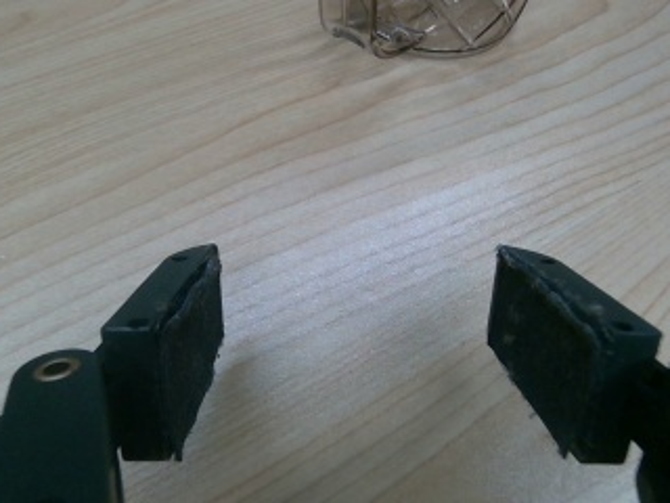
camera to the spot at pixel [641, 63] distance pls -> Approximately 18.0 cm
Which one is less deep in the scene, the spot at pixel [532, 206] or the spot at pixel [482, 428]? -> The spot at pixel [482, 428]
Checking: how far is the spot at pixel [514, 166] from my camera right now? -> Approximately 14.9 cm
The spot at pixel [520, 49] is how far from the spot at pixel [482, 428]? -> Approximately 14.6 cm
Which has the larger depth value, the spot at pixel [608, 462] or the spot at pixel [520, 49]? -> The spot at pixel [520, 49]
